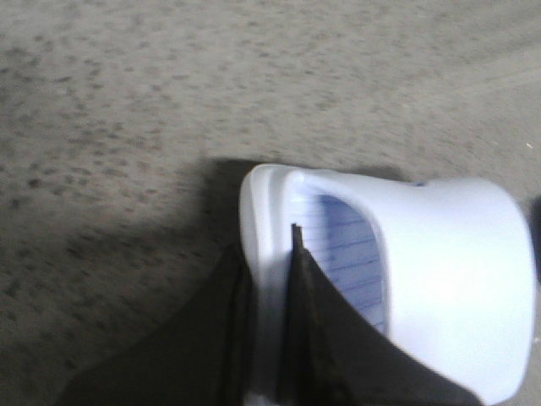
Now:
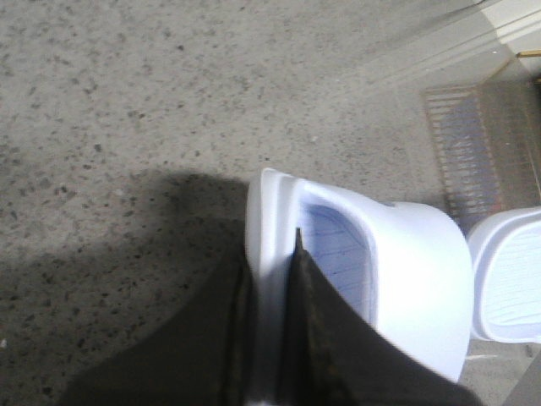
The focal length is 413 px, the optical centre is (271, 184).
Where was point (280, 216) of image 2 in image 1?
moved
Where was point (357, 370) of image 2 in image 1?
on the gripper
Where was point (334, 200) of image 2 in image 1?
moved
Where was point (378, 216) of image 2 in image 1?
moved
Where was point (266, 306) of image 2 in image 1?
moved
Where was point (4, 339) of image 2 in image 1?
hidden
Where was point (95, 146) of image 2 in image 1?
hidden
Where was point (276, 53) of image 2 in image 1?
[488, 115]
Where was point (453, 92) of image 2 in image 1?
out of view
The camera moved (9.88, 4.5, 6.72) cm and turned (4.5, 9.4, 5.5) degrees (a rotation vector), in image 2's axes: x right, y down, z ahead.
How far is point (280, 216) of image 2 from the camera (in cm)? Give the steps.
Match in image 1: it moved, so can't triangulate
Depth by eye ~ 12.7 cm
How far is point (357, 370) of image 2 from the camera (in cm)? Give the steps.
Match in image 1: it moves with the camera, so can't triangulate
Depth by eye ~ 6.4 cm
